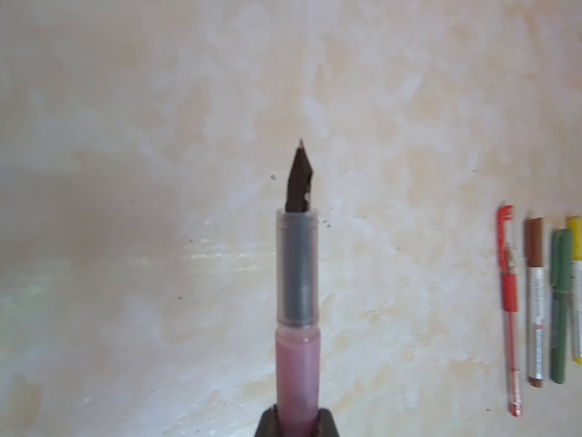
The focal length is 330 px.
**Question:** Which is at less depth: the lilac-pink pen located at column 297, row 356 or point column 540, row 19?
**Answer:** the lilac-pink pen located at column 297, row 356

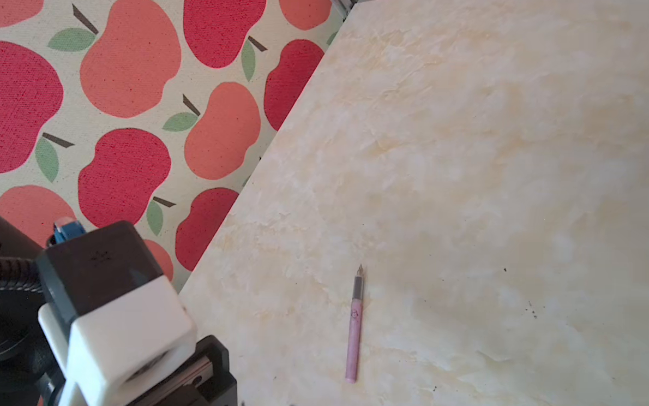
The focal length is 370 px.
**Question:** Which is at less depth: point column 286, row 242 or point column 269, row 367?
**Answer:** point column 269, row 367

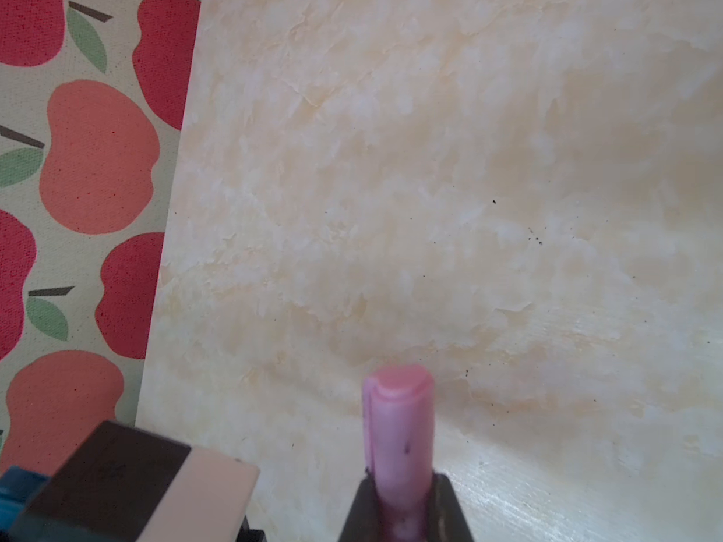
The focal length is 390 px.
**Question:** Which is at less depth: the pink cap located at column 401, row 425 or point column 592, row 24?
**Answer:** the pink cap located at column 401, row 425

